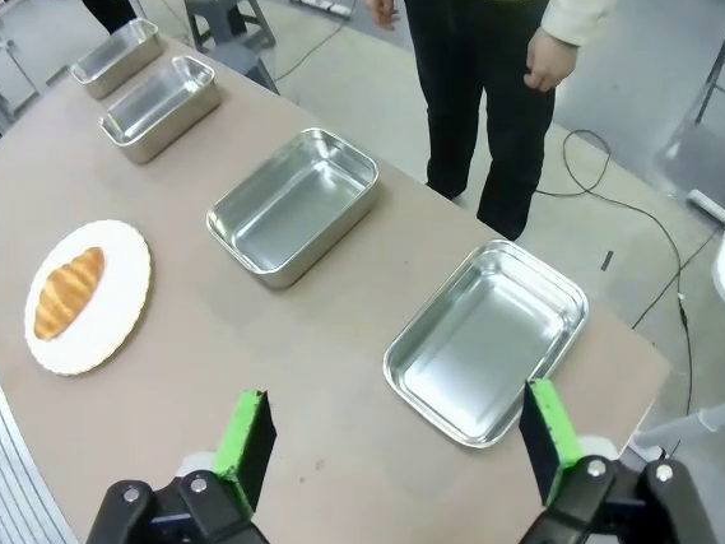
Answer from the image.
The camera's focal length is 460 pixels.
Which of the spot at (170, 159) or the spot at (287, 37) is the shorter distance from the camera? The spot at (170, 159).
Tell me how far into the scene the spot at (584, 175) sits, measured from the camera. Answer in m. 1.59 meters.
Distance between the spot at (403, 154) and the spot at (170, 159) please
Answer in m. 1.24 meters.
Work out how far the spot at (171, 409) is from the camera's viewpoint. Answer in m. 0.46 meters.
